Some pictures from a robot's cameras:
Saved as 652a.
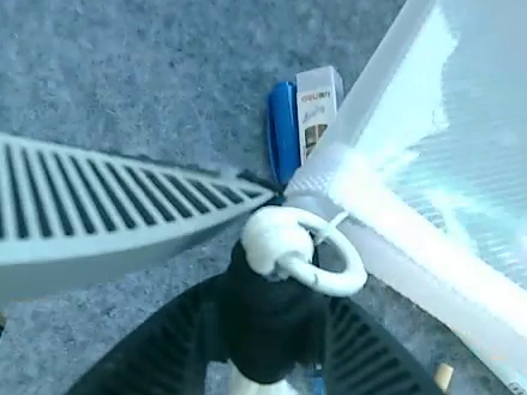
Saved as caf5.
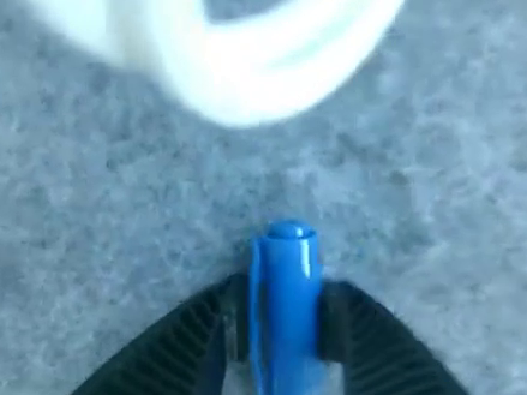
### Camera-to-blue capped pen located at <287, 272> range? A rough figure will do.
11 cm

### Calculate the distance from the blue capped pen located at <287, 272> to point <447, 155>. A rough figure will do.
4 cm

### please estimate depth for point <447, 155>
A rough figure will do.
11 cm

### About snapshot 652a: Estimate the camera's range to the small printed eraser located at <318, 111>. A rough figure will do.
21 cm

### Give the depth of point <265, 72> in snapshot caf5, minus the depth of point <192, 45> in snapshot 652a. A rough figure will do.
-12 cm

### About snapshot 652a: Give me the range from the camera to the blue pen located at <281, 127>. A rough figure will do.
21 cm

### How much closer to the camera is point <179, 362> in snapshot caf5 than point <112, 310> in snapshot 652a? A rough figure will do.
12 cm

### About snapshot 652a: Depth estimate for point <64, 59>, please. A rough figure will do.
23 cm

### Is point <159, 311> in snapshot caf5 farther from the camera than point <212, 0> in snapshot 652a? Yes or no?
No

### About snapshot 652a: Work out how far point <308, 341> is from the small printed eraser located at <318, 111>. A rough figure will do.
11 cm

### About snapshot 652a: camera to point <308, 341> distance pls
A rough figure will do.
12 cm

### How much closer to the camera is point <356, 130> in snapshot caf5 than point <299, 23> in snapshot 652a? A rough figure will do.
11 cm

